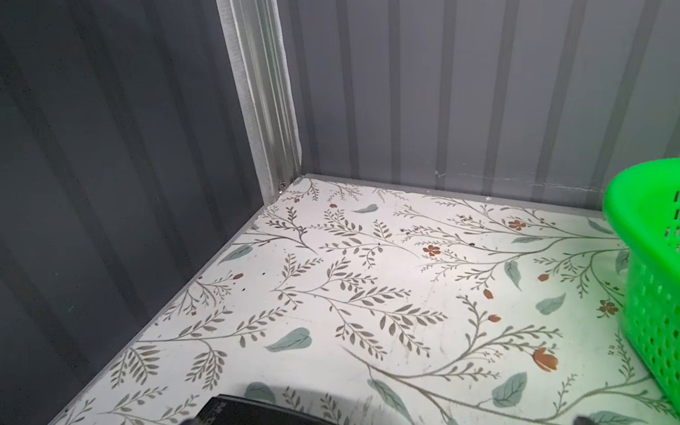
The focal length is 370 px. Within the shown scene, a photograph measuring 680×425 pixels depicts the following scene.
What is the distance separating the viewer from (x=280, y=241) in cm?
36.5

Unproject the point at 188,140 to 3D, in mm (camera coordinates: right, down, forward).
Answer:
(-133, -60, 356)

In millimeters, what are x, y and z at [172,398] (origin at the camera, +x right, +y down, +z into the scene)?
(-104, 111, 245)

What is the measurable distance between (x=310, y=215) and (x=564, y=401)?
0.888 feet

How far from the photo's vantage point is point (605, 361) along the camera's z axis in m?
0.220

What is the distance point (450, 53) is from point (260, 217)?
0.816ft

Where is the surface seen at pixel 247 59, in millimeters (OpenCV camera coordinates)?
(-92, -146, 401)

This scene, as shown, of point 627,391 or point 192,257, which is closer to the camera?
point 627,391

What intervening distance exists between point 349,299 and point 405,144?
0.205m

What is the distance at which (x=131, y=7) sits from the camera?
0.298 meters

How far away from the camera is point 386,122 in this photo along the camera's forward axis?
1.381 ft

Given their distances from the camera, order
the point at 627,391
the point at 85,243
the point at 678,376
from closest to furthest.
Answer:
1. the point at 678,376
2. the point at 627,391
3. the point at 85,243

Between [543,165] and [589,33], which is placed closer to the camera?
[589,33]

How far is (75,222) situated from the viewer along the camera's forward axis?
27.3cm

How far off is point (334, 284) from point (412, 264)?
0.225 ft

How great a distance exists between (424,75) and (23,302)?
1.183 ft

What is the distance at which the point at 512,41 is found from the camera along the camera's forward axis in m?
0.334

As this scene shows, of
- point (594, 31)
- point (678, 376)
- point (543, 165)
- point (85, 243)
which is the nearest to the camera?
point (678, 376)

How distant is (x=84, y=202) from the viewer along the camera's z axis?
27.7 centimetres

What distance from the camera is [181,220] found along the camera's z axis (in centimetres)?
35.3

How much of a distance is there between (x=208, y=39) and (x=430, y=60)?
0.212m

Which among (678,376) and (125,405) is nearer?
(678,376)

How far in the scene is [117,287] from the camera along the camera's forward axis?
0.301m
